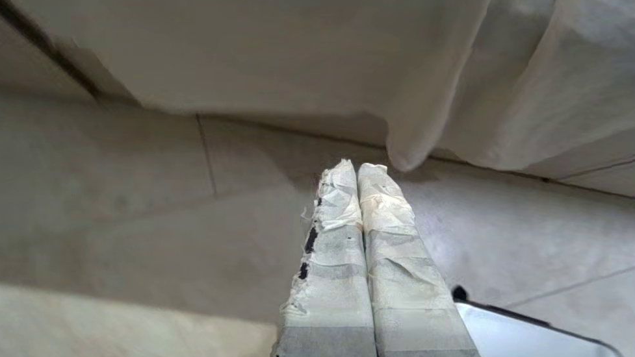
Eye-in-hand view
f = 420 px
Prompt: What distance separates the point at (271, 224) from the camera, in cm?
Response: ~75.5 centimetres

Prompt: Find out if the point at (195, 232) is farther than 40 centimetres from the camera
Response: yes

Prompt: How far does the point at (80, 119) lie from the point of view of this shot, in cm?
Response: ~75.5 centimetres

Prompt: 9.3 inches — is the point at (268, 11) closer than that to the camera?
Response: no

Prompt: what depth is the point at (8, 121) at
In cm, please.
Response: ~74.4 centimetres

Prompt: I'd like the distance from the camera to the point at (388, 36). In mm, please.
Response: ~375 millimetres

